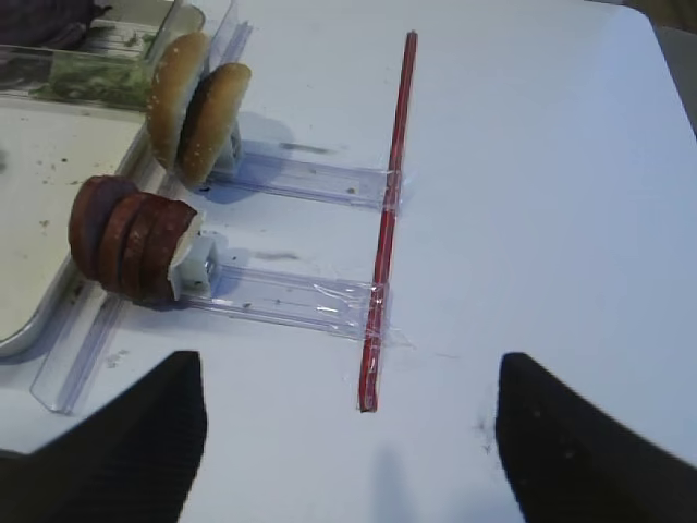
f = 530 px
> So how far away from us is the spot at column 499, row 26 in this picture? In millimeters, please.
573
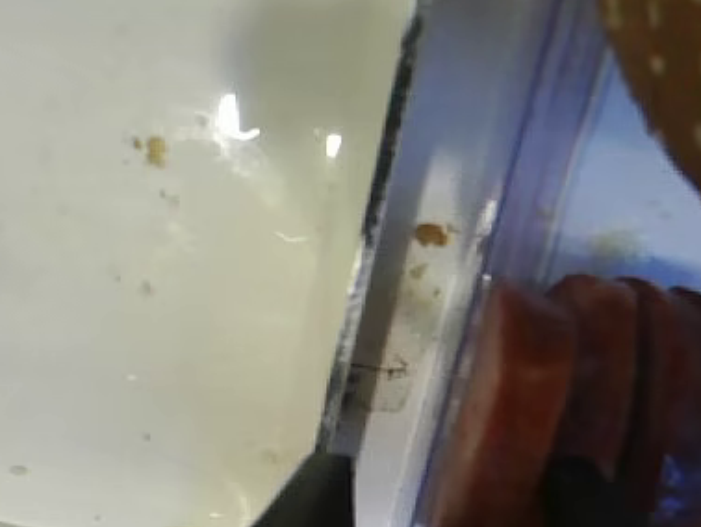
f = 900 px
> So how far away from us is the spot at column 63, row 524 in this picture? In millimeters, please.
214
